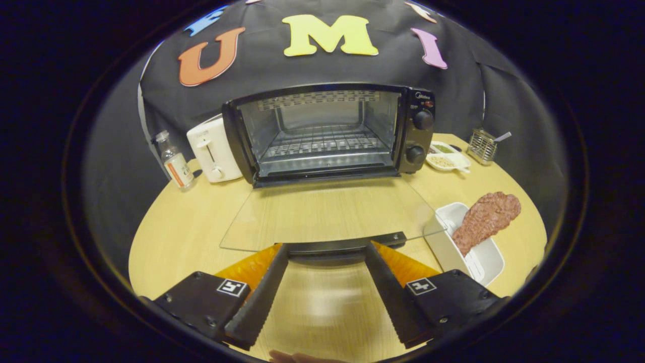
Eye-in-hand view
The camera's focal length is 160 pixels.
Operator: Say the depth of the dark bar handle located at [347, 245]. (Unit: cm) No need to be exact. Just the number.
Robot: 15
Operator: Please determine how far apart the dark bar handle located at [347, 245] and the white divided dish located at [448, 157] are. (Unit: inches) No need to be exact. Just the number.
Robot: 16
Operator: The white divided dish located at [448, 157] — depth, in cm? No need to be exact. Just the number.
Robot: 34
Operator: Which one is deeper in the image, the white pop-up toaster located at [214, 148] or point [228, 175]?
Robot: point [228, 175]
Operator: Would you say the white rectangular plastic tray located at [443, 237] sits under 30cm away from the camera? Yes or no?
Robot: yes
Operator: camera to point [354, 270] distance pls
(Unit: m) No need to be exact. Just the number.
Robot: 0.16
